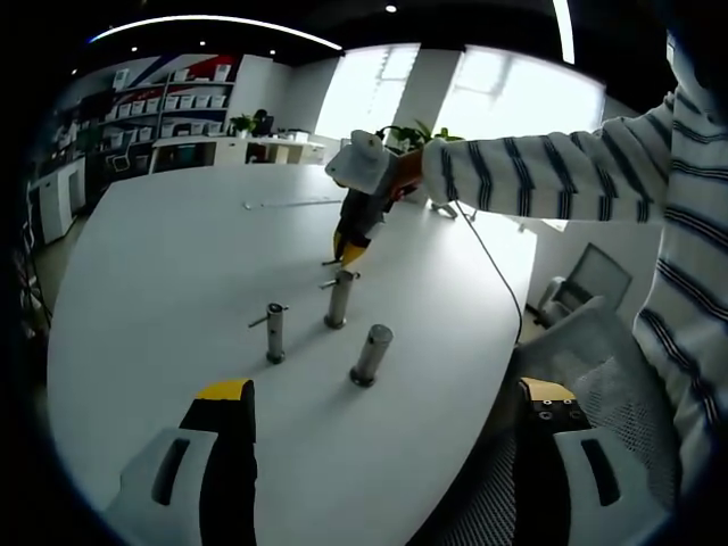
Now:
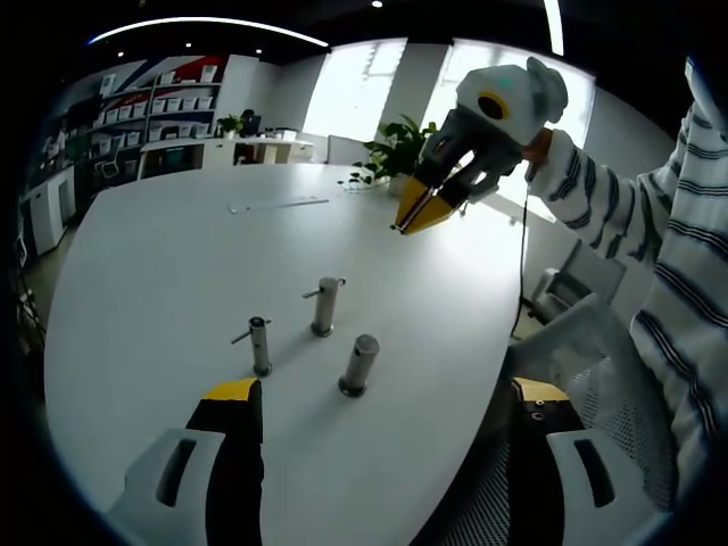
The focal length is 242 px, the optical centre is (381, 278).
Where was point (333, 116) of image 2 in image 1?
[346, 119]
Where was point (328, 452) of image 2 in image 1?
[337, 440]
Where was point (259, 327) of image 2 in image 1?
[277, 312]
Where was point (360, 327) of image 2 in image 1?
[372, 320]
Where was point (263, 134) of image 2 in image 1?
[275, 135]
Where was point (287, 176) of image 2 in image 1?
[299, 177]
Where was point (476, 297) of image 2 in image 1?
[484, 299]
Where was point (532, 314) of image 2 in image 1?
[538, 321]
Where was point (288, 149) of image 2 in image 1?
[300, 150]
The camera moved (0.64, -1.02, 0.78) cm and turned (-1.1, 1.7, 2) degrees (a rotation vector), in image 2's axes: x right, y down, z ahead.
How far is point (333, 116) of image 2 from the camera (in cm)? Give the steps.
Same point in image 1: (346, 119)
Lens distortion: too large to triangulate
Depth by eye ≈ 321.2 cm
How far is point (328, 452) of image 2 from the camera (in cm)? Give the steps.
Same point in image 1: (337, 440)
Lens distortion: too large to triangulate
Depth by eye ≈ 15.1 cm
